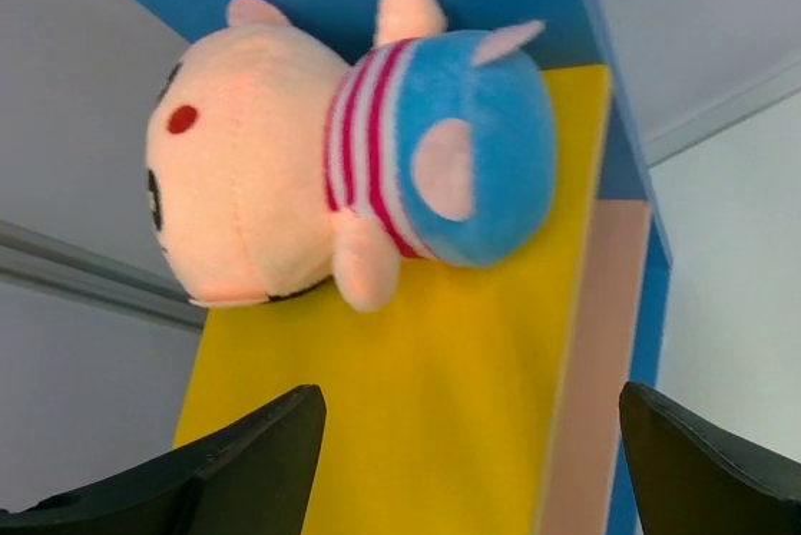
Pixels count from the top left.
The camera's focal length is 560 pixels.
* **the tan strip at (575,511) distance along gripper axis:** 5 cm
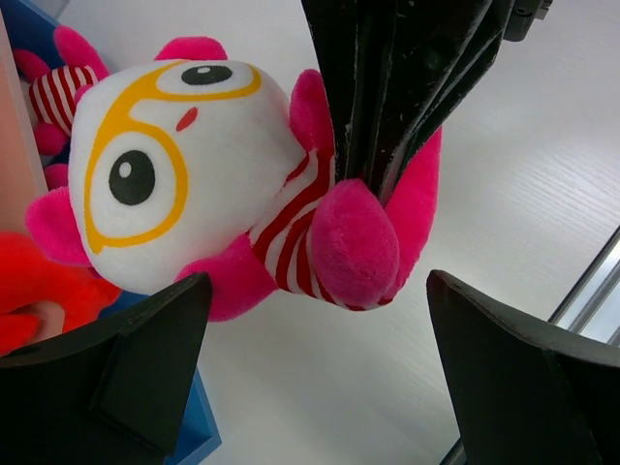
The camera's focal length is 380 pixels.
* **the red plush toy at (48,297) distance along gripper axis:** 6 cm
